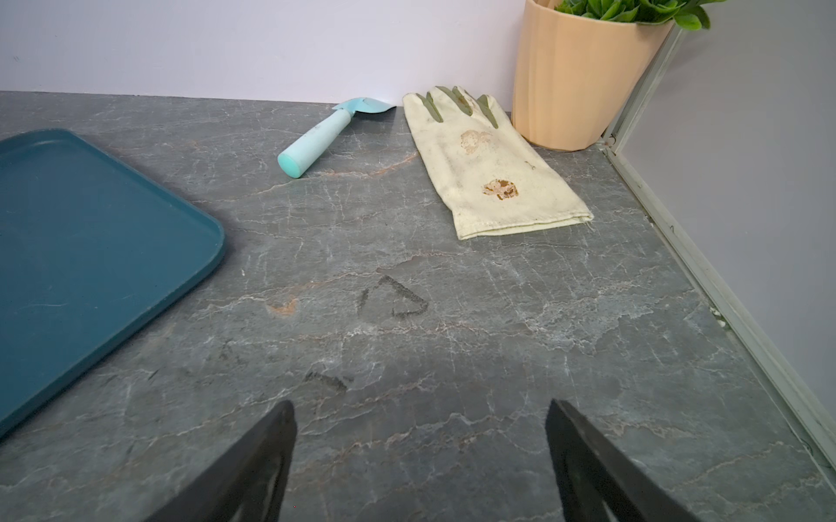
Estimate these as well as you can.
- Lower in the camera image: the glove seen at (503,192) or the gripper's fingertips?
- the gripper's fingertips
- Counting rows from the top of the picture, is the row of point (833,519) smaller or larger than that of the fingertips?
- larger
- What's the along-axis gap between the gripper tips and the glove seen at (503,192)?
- 0.216 m
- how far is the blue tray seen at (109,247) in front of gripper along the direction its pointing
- 0.143 m
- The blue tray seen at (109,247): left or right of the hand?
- left
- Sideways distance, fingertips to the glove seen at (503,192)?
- right: 0.078 m
